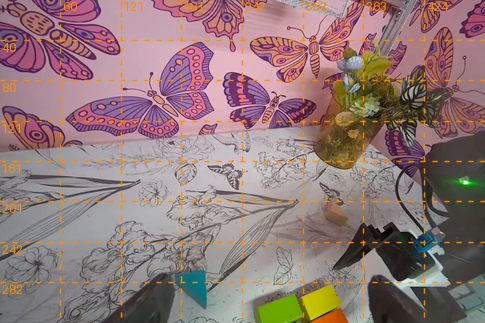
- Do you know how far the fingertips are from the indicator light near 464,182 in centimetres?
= 21.5
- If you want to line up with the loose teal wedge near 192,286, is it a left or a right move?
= left
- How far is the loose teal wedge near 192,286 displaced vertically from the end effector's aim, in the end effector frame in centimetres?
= 16.9 down
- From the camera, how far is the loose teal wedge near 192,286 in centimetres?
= 27.8
